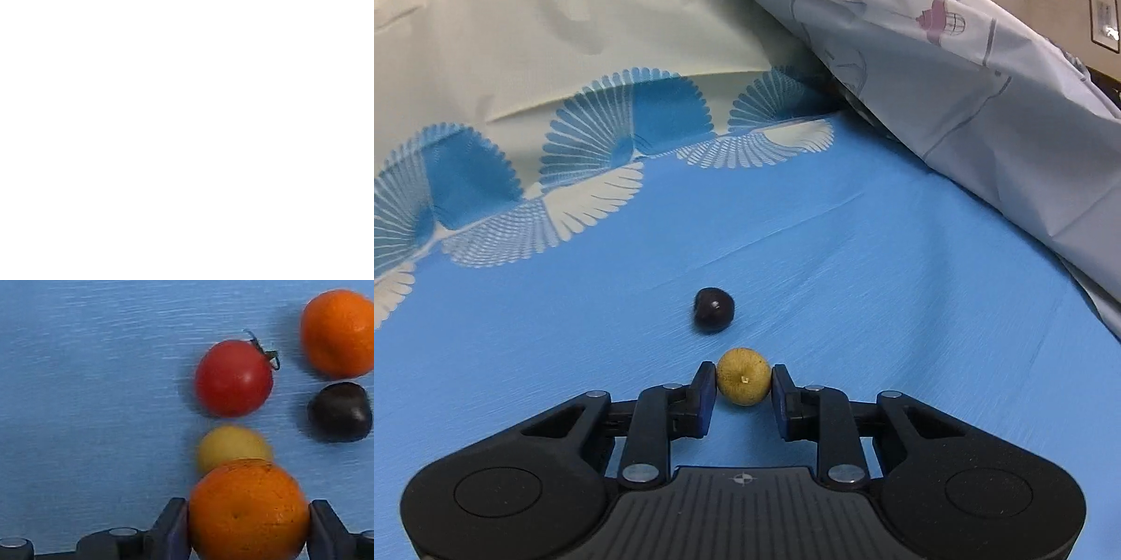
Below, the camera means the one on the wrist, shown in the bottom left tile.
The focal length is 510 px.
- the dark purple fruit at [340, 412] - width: 2.6 centimetres
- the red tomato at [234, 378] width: 3.0 centimetres
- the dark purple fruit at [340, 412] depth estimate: 20.0 centimetres
